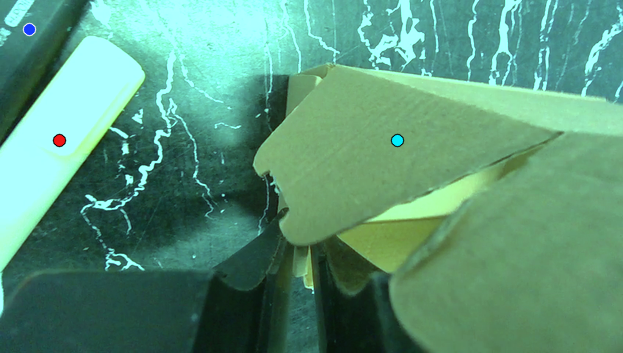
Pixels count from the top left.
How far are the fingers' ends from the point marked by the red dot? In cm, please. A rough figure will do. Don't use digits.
Ten centimetres
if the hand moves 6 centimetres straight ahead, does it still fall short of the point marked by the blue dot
Nope
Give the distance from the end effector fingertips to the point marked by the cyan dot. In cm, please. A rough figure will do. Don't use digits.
Seven centimetres
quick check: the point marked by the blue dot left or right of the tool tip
Left
